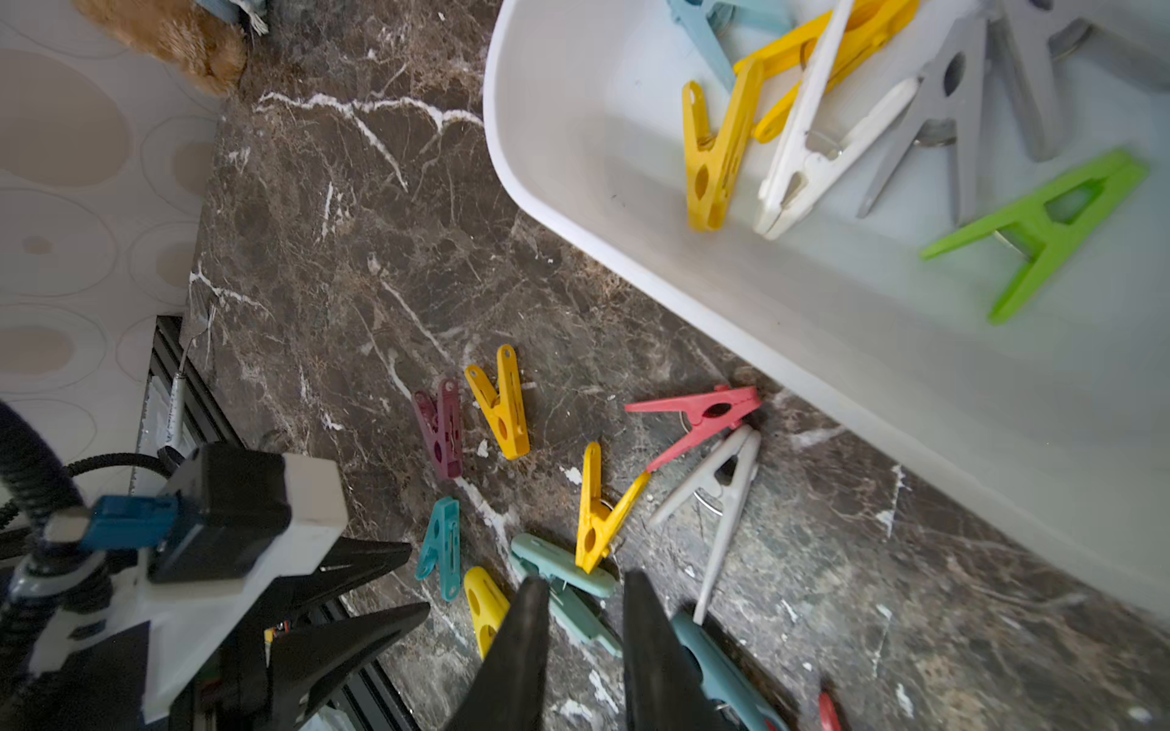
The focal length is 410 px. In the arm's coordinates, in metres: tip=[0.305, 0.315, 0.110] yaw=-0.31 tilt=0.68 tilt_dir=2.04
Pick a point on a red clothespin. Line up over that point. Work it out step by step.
Red clothespin: pixel (716, 412)
Where the gripper would land: (686, 497)
Error right in the picture ≈ 0.010 m
Error up in the picture ≈ 0.032 m
Picture right, in the arm's axes = (cos(yaw), sin(yaw)) = (cos(-0.31), sin(-0.31)) = (0.952, -0.305)
Picture up, in the arm's axes = (-sin(yaw), cos(yaw)) = (0.305, 0.952)
Move = error right × picture right + error up × picture up = 0.010 × (0.952, -0.305) + 0.032 × (0.305, 0.952) = (0.019, 0.027) m
New position = tip + move = (0.305, 0.315) + (0.019, 0.027) = (0.324, 0.342) m
Length of the move = √(0.019² + 0.027²) = 0.033 m
Lined up already (within 0.02 m)? 0.033 ≥ 0.02, so no
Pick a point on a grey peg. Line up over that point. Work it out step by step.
Grey peg: pixel (948, 102)
Where the gripper would land: (686, 497)
Error right in the picture ≈ 0.080 m
Error up in the picture ≈ 0.125 m
Picture right, in the arm's axes = (cos(yaw), sin(yaw)) = (cos(-0.31), sin(-0.31)) = (0.952, -0.305)
Picture up, in the arm's axes = (-sin(yaw), cos(yaw)) = (0.305, 0.952)
Move = error right × picture right + error up × picture up = 0.080 × (0.952, -0.305) + 0.125 × (0.305, 0.952) = (0.114, 0.095) m
New position = tip + move = (0.305, 0.315) + (0.114, 0.095) = (0.419, 0.410) m
Length of the move = √(0.114² + 0.095²) = 0.148 m
Lined up already (within 0.02 m)? 0.148 ≥ 0.02, so no
